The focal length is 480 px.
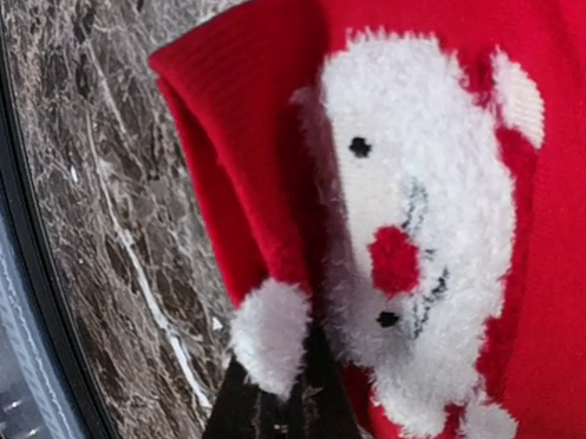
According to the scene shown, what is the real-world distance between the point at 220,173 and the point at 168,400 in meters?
0.11

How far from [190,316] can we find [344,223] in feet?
0.22

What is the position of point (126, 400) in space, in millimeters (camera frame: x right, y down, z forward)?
(-66, 74, 174)

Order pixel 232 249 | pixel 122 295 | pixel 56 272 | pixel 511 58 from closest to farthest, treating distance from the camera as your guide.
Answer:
pixel 511 58, pixel 232 249, pixel 122 295, pixel 56 272

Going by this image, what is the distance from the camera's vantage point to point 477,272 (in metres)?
0.06

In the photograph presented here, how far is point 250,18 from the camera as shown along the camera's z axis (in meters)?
0.06

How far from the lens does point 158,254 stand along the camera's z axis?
124 millimetres

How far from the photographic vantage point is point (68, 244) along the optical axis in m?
0.16

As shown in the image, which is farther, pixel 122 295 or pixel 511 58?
pixel 122 295

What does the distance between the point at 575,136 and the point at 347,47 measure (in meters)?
0.03

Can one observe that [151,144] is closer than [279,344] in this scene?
No

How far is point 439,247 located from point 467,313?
0.01 m

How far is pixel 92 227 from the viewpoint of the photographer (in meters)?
0.14

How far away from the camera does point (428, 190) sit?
63mm

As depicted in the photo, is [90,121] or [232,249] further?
[90,121]

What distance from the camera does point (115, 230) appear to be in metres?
0.14

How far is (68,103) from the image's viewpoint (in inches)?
5.24

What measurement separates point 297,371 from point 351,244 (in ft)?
0.07

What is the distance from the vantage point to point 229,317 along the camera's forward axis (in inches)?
4.44

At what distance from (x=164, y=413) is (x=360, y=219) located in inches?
4.82

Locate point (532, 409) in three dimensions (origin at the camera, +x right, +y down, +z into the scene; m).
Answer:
(0.035, 0.028, 0.060)

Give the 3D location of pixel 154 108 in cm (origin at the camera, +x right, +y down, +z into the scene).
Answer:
(-3.3, -2.6, 10.7)

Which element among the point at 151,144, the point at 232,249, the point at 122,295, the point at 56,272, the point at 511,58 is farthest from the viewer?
the point at 56,272
